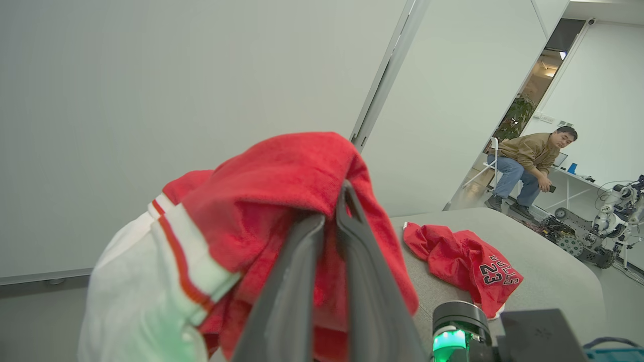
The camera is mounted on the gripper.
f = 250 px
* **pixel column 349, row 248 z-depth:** 7 cm
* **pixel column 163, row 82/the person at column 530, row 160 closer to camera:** pixel column 163, row 82
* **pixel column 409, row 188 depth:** 112 cm
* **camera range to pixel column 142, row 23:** 37 cm
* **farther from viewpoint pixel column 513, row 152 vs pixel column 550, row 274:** pixel column 513, row 152
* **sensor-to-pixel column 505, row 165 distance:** 281 cm
